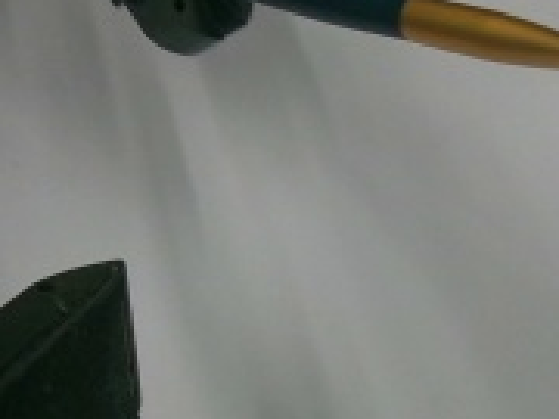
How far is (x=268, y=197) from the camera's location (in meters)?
0.203

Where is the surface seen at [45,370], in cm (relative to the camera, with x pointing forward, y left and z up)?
(7.4, 2.4, -1.7)

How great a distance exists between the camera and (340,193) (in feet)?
0.666

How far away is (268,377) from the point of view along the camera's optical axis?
0.579 ft

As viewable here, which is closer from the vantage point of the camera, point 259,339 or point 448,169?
point 259,339

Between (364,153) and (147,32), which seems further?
(364,153)

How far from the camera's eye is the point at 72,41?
235 mm

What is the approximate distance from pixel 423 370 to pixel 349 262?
0.037 m

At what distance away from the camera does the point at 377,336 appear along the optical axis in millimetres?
180

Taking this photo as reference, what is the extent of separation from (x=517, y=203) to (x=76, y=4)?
16.1cm

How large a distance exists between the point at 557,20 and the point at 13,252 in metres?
0.194

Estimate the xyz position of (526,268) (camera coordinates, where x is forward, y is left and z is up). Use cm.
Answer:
(18.8, -7.2, -1.7)

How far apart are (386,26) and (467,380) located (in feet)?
0.326

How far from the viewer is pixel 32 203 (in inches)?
8.07

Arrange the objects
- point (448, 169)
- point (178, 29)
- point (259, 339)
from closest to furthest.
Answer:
point (178, 29) → point (259, 339) → point (448, 169)

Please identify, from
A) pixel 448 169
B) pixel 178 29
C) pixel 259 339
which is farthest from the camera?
pixel 448 169

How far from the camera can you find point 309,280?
0.622 ft

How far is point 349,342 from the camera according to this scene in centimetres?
18.0

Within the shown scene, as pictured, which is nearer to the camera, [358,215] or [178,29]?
[178,29]

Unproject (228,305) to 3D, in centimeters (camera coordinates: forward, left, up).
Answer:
(18.7, 1.3, -2.6)

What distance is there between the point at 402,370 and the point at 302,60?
11.0 cm

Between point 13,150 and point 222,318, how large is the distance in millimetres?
83

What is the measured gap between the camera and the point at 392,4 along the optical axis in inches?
4.60
